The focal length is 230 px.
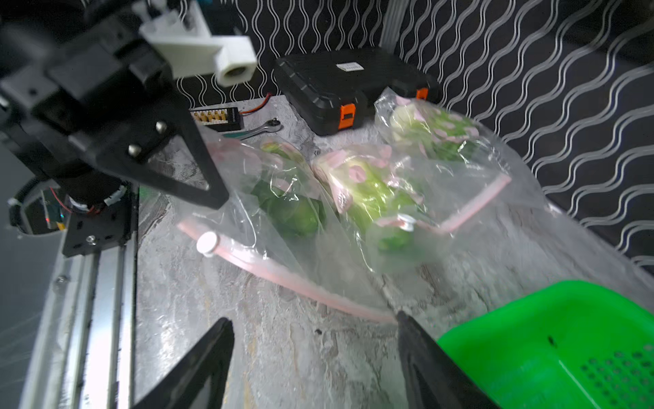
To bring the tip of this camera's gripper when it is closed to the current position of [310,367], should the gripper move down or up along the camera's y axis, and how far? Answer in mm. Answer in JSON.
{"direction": "down", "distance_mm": 121}

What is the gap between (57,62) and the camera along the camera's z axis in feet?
0.361

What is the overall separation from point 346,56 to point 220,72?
58.1 centimetres

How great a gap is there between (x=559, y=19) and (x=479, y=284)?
0.474 meters

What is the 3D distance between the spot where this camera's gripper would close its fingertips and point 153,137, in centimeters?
14.9

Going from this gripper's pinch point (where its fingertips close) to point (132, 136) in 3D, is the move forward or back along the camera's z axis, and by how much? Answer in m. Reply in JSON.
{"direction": "forward", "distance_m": 0.047}

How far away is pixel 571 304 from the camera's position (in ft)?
0.790

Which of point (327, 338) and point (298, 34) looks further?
point (298, 34)

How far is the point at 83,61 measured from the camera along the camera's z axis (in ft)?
0.373

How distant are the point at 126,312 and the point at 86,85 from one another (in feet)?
0.857

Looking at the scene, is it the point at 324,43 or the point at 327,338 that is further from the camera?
the point at 324,43

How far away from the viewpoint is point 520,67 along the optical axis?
0.479 metres

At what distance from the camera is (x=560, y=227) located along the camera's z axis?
1.373ft

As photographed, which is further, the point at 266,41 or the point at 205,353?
the point at 266,41

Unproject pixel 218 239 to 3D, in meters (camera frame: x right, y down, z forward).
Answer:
(-0.073, 0.027, 0.170)

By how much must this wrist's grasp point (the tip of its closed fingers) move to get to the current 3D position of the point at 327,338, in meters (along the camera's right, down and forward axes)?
(0.012, 0.103, 0.176)

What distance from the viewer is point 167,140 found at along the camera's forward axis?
0.159 metres

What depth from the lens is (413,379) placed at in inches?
3.27

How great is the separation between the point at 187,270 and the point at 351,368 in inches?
9.25

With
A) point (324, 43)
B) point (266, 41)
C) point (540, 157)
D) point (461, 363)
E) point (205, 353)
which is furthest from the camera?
point (324, 43)

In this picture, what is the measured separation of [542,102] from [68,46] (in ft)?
2.278

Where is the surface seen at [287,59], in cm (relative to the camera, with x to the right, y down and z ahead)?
(-7.8, -34.6, 60.3)

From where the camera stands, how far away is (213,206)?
6.77 inches

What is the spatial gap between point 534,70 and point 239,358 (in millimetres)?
699

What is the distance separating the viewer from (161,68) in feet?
0.438

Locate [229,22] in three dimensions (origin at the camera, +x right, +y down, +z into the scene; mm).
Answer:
(-69, -130, 179)

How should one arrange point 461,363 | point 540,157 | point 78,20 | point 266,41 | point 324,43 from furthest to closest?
point 324,43 > point 266,41 > point 540,157 > point 461,363 > point 78,20
